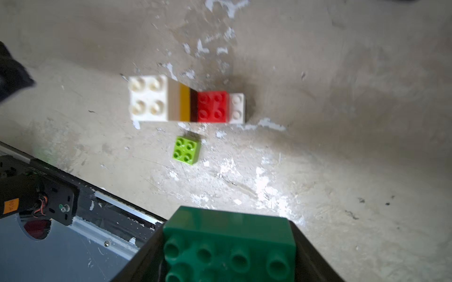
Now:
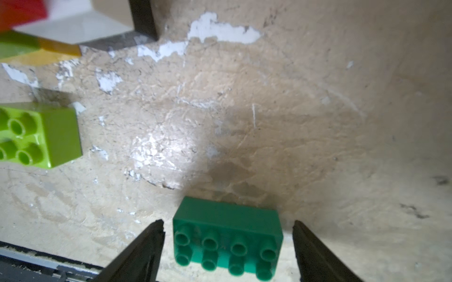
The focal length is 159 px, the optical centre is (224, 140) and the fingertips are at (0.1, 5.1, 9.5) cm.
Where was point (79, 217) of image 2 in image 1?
[181, 193]
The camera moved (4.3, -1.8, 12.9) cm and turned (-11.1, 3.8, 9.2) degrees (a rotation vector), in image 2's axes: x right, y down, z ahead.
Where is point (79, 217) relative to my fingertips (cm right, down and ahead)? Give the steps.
Same point in image 1: (181, 193)
Lens distortion: small
Corrected for the turn = (181, 193) rotated by (11.1, -3.8, -9.2) degrees = (178, 168)
Parallax in x = 178 - 79 = 99 px
Pixels from centre = 178 - 224 = -46 px
Depth = (focal length * move right - pixels from centre * move ahead) / parallax = (159 * 4.3 - (-46) * 12.9) / 99 = (683.7 - (-593.4)) / 99 = 1277.1 / 99 = 12.9 cm
Right of the camera: about -11.9 cm
Down from the camera: about 5.9 cm
From the fingertips = (right, down, depth) - fingertips = (-11.9, 5.9, 12.9) - (0.1, 5.1, 9.5) = (-12.0, 0.8, 3.4) cm
Between the fingers? no
